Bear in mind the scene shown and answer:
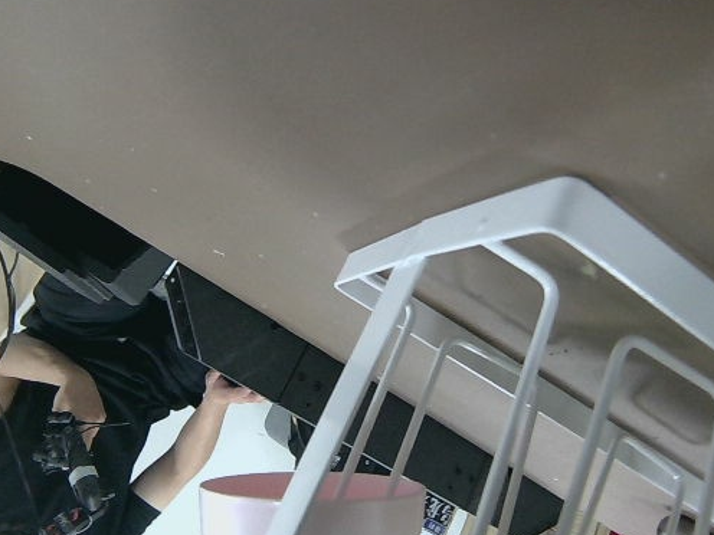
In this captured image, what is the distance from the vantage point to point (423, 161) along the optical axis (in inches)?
6.70

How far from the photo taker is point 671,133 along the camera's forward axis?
12.1cm

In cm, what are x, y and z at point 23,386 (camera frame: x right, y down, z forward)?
(-70.0, 25.0, 140.6)

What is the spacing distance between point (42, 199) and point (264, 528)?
311mm

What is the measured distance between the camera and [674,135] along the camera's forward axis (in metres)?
0.12

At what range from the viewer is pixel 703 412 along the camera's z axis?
0.764 feet

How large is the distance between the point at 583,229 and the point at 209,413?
1.41m

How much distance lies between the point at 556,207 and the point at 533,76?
0.102 feet

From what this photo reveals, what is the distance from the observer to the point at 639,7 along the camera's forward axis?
100mm

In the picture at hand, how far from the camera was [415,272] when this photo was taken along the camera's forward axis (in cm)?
19.2

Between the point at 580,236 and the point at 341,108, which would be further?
the point at 341,108

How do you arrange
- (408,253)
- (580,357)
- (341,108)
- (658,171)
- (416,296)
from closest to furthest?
(658,171) < (341,108) < (408,253) < (580,357) < (416,296)

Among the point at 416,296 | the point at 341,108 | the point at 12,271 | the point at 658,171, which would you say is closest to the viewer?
the point at 658,171

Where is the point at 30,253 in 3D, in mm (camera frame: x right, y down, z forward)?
(-210, -9, 430)

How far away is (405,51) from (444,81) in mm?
10

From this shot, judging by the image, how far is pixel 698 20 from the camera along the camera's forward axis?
0.10 m

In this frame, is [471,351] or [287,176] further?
[471,351]

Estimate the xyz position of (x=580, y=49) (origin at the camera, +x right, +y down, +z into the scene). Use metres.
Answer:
(0.038, -0.037, 0.113)

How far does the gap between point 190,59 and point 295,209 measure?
0.249ft

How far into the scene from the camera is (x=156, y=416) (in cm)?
154.3

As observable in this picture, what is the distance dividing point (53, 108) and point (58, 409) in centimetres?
119.1

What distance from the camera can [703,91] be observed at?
109 mm

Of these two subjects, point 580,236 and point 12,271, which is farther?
point 12,271
